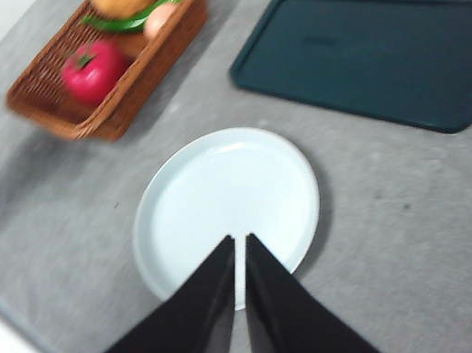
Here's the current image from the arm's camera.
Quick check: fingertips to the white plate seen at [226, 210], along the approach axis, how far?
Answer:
around 24.9 cm
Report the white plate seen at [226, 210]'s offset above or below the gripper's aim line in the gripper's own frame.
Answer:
13.0 cm down
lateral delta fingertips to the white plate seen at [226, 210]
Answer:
1.2 cm left
